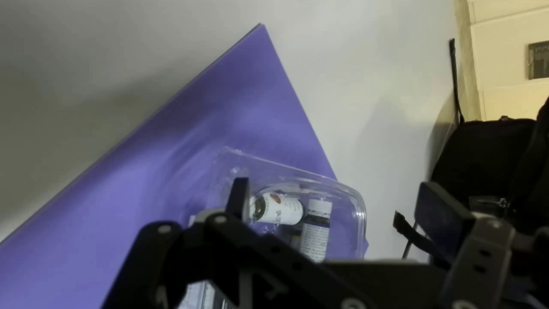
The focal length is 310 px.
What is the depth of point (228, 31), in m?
0.25
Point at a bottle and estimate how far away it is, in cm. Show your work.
Pixel: (275, 208)
Endpoints: (276, 222), (278, 193)
Span in the image = √((278 − 276)² + (222 − 193)²) = 29 px
Real span ≈ 2.4 cm
Distance from the camera = focal length × real span ÷ span in the image = 310 × 2.4 ÷ 29 = 25.7 cm
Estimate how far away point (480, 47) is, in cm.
436.4
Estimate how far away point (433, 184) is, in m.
0.15
